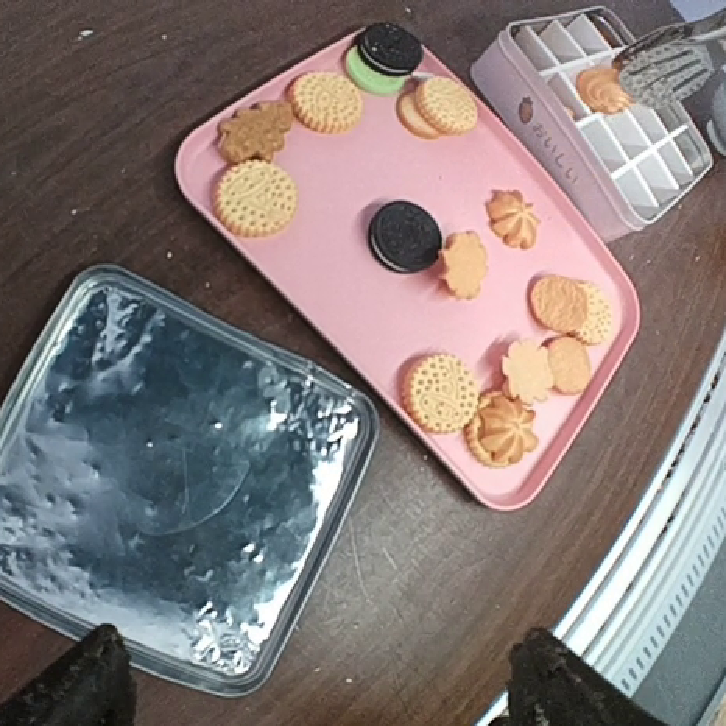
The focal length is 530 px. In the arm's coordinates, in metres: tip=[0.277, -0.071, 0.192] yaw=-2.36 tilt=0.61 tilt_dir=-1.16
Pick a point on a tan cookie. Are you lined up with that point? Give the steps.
Tan cookie: at (605, 89)
Spot straight below the gripper: (237, 534)
Error right in the image ≈ 0.241 m
Error up in the image ≈ 0.296 m
Image right, in the arm's axes = (cos(yaw), sin(yaw)) = (cos(-2.36), sin(-2.36)) = (-0.710, -0.704)
Image up, in the arm's axes = (-sin(yaw), cos(yaw)) = (0.704, -0.710)
Move = error right × image right + error up × image up = 0.241 × (-0.710, -0.704) + 0.296 × (0.704, -0.710) = (0.037, -0.380) m
Target = tip + move = (0.277, -0.071) + (0.037, -0.380) = (0.314, -0.451) m
Distance to move = √(0.037² + (-0.380)²) = 0.382 m
Lined up (within 0.02 m)? 0.382 ≥ 0.02, so no
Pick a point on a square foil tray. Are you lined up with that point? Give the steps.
Square foil tray: at (162, 483)
Spot straight below the gripper: (237, 534)
Error right in the image ≈ -0.040 m
Error up in the image ≈ 0.027 m
Image right, in the arm's axes = (cos(yaw), sin(yaw)) = (cos(-2.36), sin(-2.36)) = (-0.710, -0.704)
Image up, in the arm's axes = (-sin(yaw), cos(yaw)) = (0.704, -0.710)
Move = error right × image right + error up × image up = -0.040 × (-0.710, -0.704) + 0.027 × (0.704, -0.710) = (0.047, 0.009) m
Target = tip + move = (0.277, -0.071) + (0.047, 0.009) = (0.324, -0.062) m
Distance to move = √(0.047² + 0.009²) = 0.048 m
Lined up (within 0.02 m)? 0.048 ≥ 0.02, so no
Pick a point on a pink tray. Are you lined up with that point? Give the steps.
Pink tray: at (334, 296)
Spot straight below the gripper: (237, 534)
Error right in the image ≈ 0.053 m
Error up in the image ≈ 0.132 m
Image right, in the arm's axes = (cos(yaw), sin(yaw)) = (cos(-2.36), sin(-2.36)) = (-0.710, -0.704)
Image up, in the arm's axes = (-sin(yaw), cos(yaw)) = (0.704, -0.710)
Move = error right × image right + error up × image up = 0.053 × (-0.710, -0.704) + 0.132 × (0.704, -0.710) = (0.055, -0.131) m
Target = tip + move = (0.277, -0.071) + (0.055, -0.131) = (0.332, -0.202) m
Distance to move = √(0.055² + (-0.131)²) = 0.142 m
Lined up (within 0.02 m)? 0.142 ≥ 0.02, so no
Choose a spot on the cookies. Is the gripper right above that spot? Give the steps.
Cookies: at (256, 197)
Spot straight below the gripper: (237, 534)
Error right in the image ≈ 0.004 m
Error up in the image ≈ 0.185 m
Image right, in the arm's axes = (cos(yaw), sin(yaw)) = (cos(-2.36), sin(-2.36)) = (-0.710, -0.704)
Image up, in the arm's axes = (-sin(yaw), cos(yaw)) = (0.704, -0.710)
Move = error right × image right + error up × image up = 0.004 × (-0.710, -0.704) + 0.185 × (0.704, -0.710) = (0.127, -0.134) m
Target = tip + move = (0.277, -0.071) + (0.127, -0.134) = (0.404, -0.205) m
Distance to move = √(0.127² + (-0.134)²) = 0.185 m
Lined up (within 0.02 m)? 0.185 ≥ 0.02, so no
